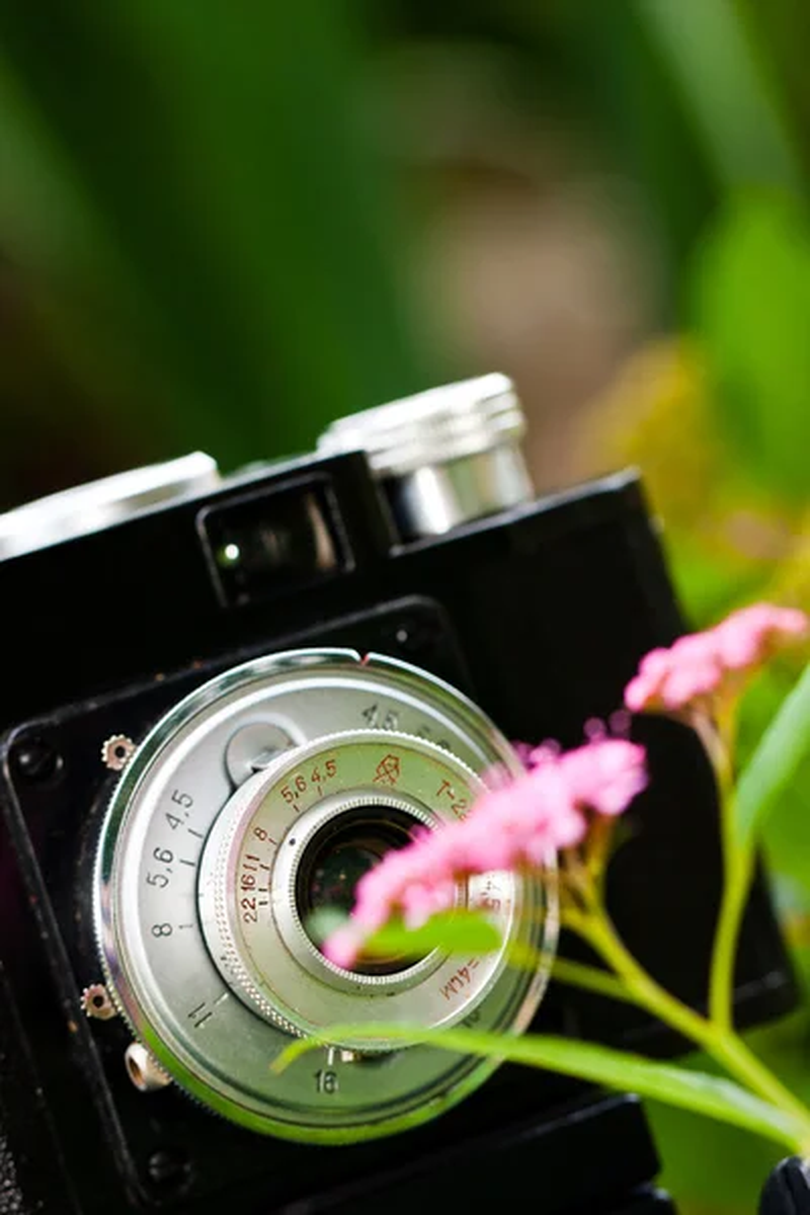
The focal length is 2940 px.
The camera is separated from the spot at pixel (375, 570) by 0.335 metres.
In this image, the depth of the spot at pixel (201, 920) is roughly 0.304 metres.
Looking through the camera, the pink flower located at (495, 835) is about 0.265 metres away.
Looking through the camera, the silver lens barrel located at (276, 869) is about 0.297 metres away.
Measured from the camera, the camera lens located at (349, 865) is 0.302 metres away.
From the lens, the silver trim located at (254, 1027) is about 0.307 metres away.
